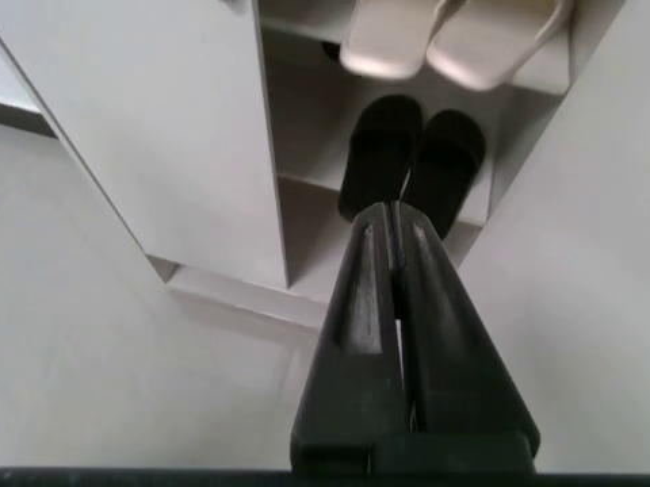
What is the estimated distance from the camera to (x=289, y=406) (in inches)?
30.97

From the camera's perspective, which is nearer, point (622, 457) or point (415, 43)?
point (415, 43)

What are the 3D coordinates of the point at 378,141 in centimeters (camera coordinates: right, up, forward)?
(7.4, 14.3, 61.2)

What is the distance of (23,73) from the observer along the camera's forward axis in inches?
21.44

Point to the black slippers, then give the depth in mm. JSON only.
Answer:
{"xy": [412, 156], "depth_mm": 607}

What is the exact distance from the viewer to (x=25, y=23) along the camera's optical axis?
480mm

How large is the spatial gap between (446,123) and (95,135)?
476 mm

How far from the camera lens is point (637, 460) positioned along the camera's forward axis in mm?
759

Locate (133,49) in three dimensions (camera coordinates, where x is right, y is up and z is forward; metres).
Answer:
(-0.195, 0.199, 0.461)

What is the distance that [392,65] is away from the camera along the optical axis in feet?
1.30

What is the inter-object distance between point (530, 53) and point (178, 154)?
0.44m

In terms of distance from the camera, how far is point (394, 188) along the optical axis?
593mm

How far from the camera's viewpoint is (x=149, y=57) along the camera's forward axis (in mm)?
464

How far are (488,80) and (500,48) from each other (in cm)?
4.2

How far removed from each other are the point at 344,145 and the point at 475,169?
0.632 feet

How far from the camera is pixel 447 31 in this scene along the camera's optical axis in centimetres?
40.7

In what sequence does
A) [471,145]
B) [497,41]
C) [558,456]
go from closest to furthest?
[497,41] → [471,145] → [558,456]

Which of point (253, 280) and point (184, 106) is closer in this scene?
point (184, 106)
